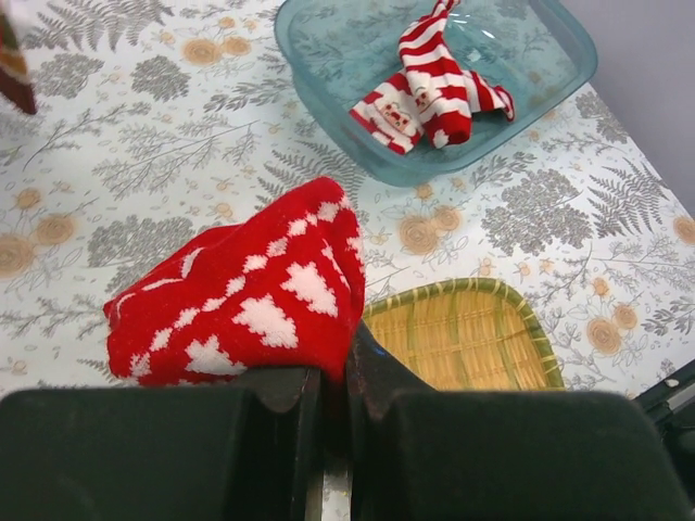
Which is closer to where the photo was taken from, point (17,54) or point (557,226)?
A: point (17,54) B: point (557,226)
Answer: A
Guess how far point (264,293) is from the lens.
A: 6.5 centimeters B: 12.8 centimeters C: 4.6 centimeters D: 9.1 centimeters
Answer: D
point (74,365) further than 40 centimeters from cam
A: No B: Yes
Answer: A
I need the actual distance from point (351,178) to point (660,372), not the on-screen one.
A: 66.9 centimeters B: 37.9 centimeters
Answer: B
